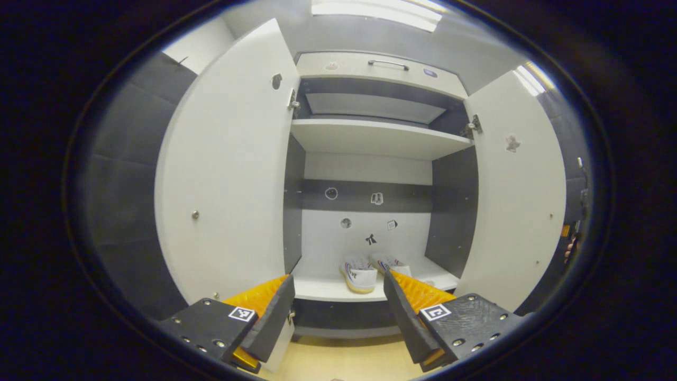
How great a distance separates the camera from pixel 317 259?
62.5 cm

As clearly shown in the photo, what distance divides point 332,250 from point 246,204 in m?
0.472

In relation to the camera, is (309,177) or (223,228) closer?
(223,228)

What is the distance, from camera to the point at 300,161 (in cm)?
54.0

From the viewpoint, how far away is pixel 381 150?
0.548 meters

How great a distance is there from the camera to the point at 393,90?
16.11 inches

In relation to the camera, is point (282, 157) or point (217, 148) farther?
point (282, 157)

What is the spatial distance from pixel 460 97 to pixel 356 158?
0.466 meters

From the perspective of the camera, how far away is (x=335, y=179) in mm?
617

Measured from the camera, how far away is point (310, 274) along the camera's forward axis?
0.493 metres

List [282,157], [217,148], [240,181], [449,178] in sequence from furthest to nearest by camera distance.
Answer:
[449,178], [282,157], [240,181], [217,148]

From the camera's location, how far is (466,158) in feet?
1.334

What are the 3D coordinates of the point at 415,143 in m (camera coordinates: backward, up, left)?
(-0.442, 0.163, -0.226)

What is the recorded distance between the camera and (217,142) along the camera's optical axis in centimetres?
15.5

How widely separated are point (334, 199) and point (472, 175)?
48.2 centimetres

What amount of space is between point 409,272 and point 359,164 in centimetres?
44.5

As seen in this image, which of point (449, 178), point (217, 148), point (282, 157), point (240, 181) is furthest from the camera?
point (449, 178)

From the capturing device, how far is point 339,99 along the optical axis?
1.629 ft

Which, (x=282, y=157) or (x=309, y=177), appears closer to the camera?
(x=282, y=157)

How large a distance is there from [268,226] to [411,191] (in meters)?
0.516

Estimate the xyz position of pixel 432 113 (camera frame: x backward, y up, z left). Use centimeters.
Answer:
(-51.0, 34.2, -36.0)

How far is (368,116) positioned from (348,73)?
266mm

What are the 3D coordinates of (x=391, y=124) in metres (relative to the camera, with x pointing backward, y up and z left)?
(-0.368, 0.186, -0.129)
